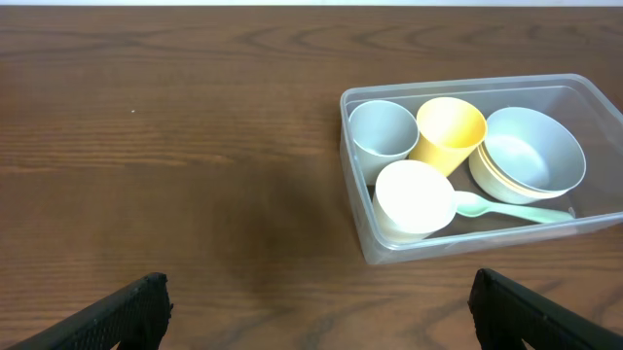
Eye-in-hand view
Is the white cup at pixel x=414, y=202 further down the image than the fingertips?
No.
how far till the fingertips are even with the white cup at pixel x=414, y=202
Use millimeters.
Looks like 181 millimeters.
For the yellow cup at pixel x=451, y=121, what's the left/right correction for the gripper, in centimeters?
Probably 16.2 centimeters to the right.
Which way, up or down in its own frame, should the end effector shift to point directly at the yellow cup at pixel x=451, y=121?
In the gripper's own frame, the vertical direction toward the yellow cup at pixel x=451, y=121 is down.
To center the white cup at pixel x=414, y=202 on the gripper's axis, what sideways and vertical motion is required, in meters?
The sideways and vertical offset from the gripper's axis to the white cup at pixel x=414, y=202 is 0.093 meters to the right and 0.079 meters down.
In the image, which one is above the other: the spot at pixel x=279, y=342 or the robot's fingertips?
In the image, the robot's fingertips are above the spot at pixel x=279, y=342.
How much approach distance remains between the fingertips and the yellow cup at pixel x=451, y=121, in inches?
Something like 11.5 inches.
